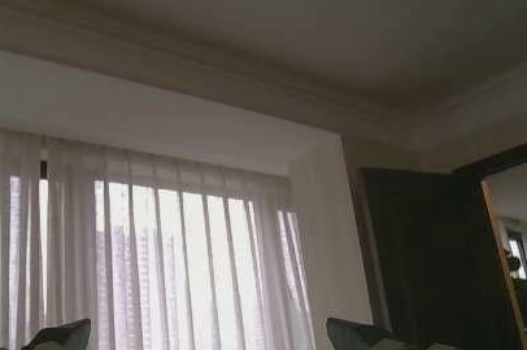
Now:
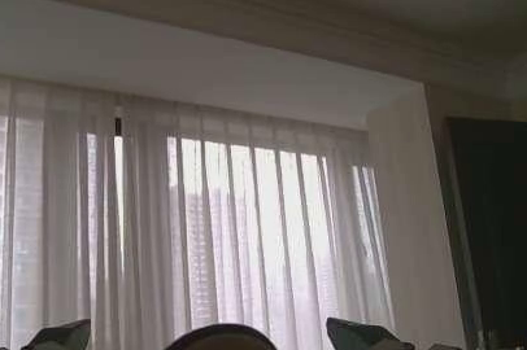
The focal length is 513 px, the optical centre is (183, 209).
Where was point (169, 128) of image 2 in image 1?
[96, 172]
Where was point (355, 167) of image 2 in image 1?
[280, 212]
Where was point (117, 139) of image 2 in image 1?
[42, 182]
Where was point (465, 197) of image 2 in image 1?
[379, 243]
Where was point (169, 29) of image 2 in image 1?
[95, 75]
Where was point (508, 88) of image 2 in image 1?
[416, 141]
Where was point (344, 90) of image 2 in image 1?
[267, 138]
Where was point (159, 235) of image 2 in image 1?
[84, 279]
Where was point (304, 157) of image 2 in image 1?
[231, 201]
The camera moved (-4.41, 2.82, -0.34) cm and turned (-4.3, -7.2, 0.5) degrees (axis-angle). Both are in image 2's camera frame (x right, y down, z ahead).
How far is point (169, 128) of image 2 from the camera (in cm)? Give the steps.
Same point in image 1: (96, 172)
Lens distortion: small
Corrected for the turn = (96, 172) rotated by (4.3, 7.2, -0.5) degrees = (160, 134)
Parallax in x = 160 - 169 = -9 px, too small to triangulate
Depth by eye: about 291.6 cm
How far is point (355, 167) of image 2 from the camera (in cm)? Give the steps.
Same point in image 1: (280, 212)
Lens distortion: small
Corrected for the turn = (280, 212) rotated by (4.3, 7.2, -0.5) degrees = (349, 172)
Parallax in x = 349 - 355 = -6 px, too small to triangulate
Depth by eye: about 344.4 cm
